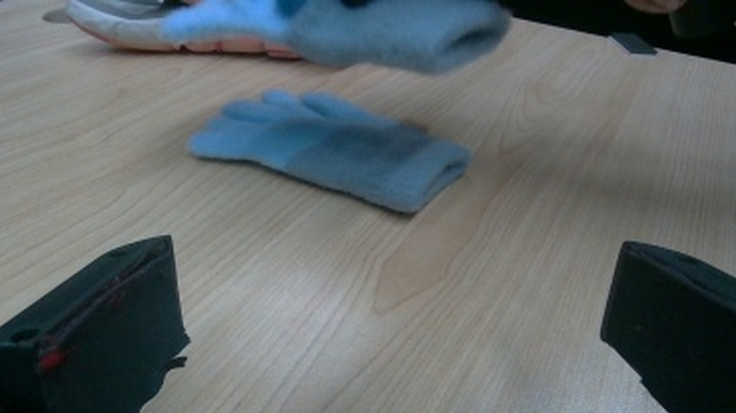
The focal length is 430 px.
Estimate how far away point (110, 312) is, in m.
0.067
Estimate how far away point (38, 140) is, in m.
0.229
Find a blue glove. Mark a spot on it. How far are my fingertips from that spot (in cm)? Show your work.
Where the fingertips would meet: pixel (388, 268), depth ≈ 11.4 cm
Blue glove: pixel (358, 154), depth ≈ 20.1 cm
Forward = object depth - fingertip depth = 20.1 - 11.4 = 8.7 cm
Right of the fingertips ≈ -0.6 cm
Down from the fingertips ≈ -4.7 cm
Straight-line distance = √(forward² + right² + down²) = √(8.7² + (-0.6)² + (-4.7)²) = 9.9 cm
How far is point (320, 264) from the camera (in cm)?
16.9
